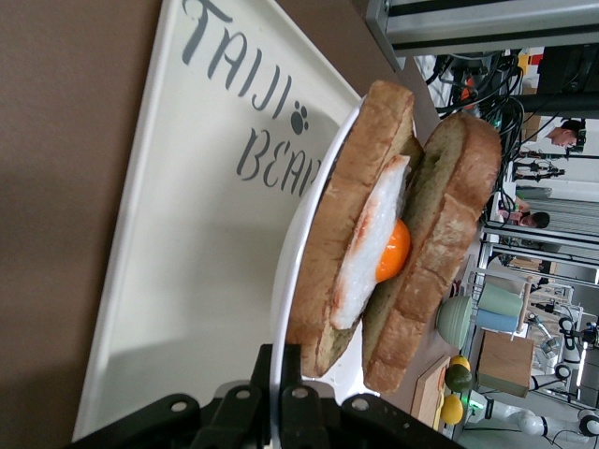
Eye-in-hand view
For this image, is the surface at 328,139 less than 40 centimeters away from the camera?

yes

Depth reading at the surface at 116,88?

approx. 12.9 centimeters

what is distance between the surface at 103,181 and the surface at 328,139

approx. 16.3 centimeters

